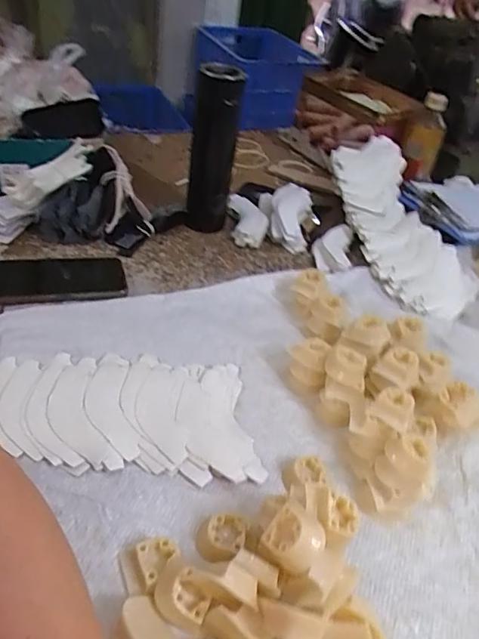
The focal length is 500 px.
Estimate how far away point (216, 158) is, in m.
0.671
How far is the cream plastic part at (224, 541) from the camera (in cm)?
38.4
